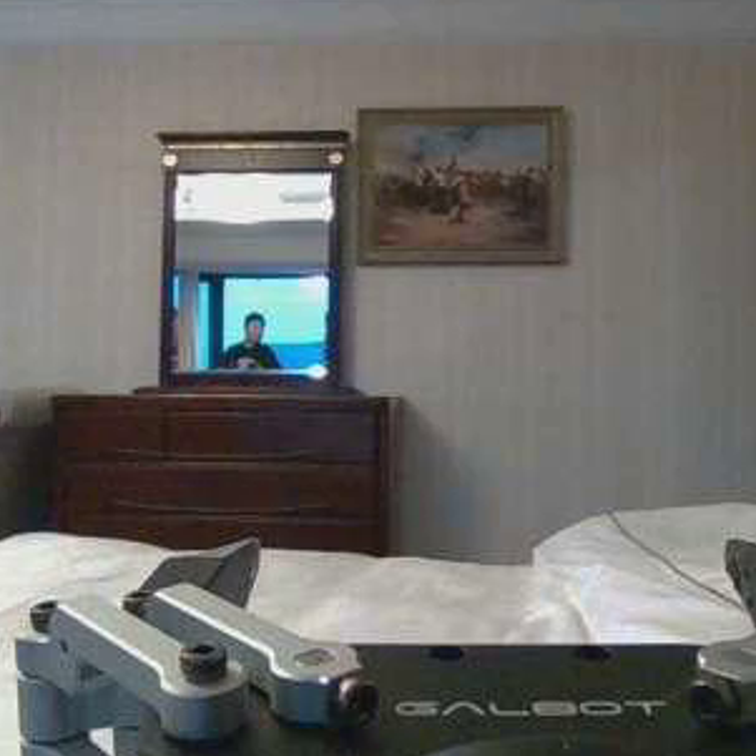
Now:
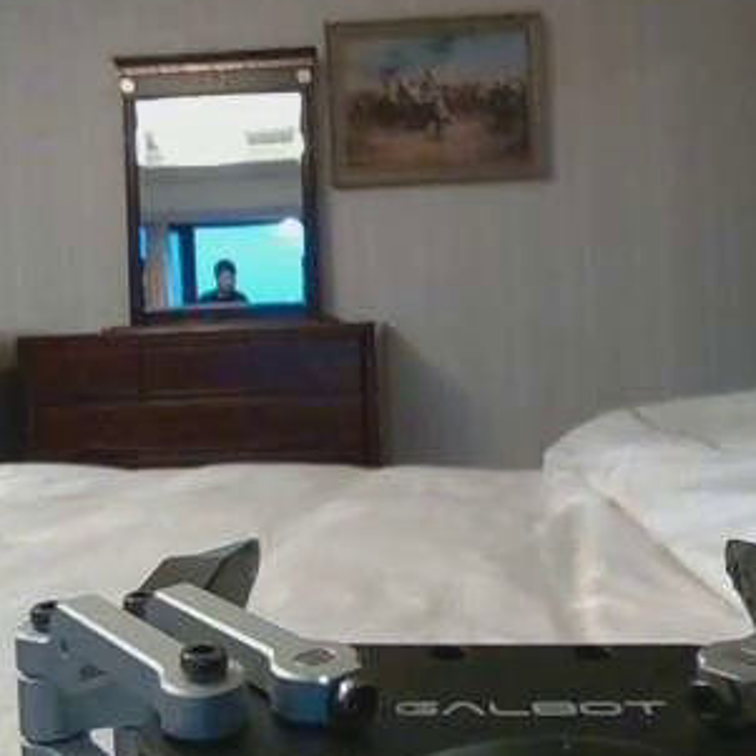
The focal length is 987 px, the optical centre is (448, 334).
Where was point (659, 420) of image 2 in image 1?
[636, 531]
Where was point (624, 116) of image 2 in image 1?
[638, 209]
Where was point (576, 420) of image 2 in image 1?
[580, 499]
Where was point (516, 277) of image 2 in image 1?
[528, 358]
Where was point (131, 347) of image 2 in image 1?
[159, 410]
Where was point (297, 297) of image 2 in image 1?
[319, 366]
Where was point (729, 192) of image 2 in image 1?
[737, 285]
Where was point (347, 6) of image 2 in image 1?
[379, 94]
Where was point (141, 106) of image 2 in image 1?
[182, 180]
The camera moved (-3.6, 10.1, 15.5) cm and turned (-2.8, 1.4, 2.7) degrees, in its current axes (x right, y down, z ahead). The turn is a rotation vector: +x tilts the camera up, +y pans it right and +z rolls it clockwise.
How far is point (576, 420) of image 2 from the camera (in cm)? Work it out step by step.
Match in image 1: (580, 499)
Lens distortion: small
With the camera's turn undone = (580, 499) rotated by (2.8, -1.4, -2.7) degrees = (561, 444)
Disparity in y = 444 − 420 = 24 px
Pixels from centre = 444 − 334 = 110 px
Depth = (focal length × move down − pixels from centre × move ahead) / disparity = (987 × 10.1 − 110 × 15.5) / 24 = (9968.7 − 1705) / 24 = 8263.7 / 24 = 344.3 cm
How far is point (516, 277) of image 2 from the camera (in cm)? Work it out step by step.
Match in image 1: (528, 358)
Lens distortion: small
With the camera's turn undone = (528, 358) rotated by (2.8, -1.4, -2.7) degrees = (504, 307)
Disparity in y = 307 − 277 = 30 px
Pixels from centre = 307 − 334 = -27 px
Depth = (focal length × move down − pixels from centre × move ahead) / disparity = (987 × 10.1 − (-27) × 15.5) / 30 = (9968.7 − (-418.5)) / 30 = 10387.2 / 30 = 346.2 cm
